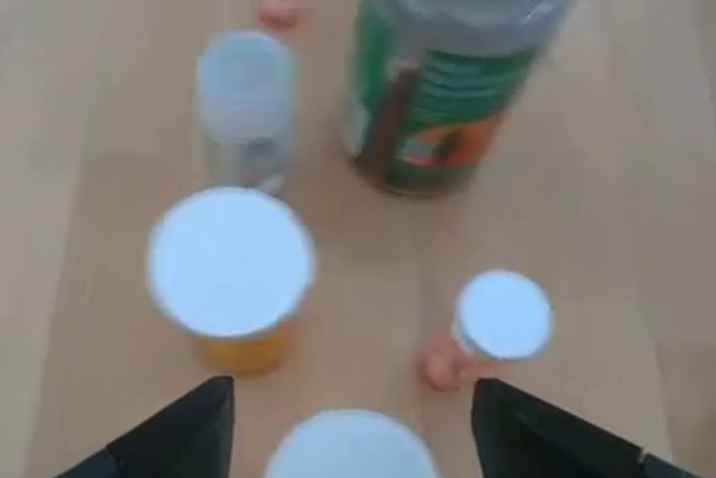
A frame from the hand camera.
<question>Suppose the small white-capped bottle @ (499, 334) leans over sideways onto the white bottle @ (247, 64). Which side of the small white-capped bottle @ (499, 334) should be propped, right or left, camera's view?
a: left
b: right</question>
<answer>a</answer>
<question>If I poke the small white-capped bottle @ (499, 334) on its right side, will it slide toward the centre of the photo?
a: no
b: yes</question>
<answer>b</answer>
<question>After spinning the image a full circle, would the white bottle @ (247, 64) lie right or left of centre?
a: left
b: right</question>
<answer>a</answer>
